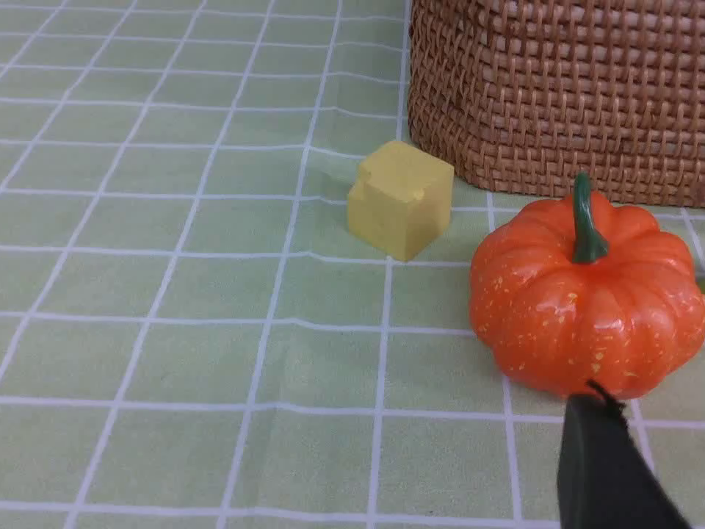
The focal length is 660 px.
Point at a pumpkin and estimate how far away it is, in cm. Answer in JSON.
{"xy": [587, 301], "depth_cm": 22.2}
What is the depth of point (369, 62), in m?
0.43
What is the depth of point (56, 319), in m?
0.27
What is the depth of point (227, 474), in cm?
22.5
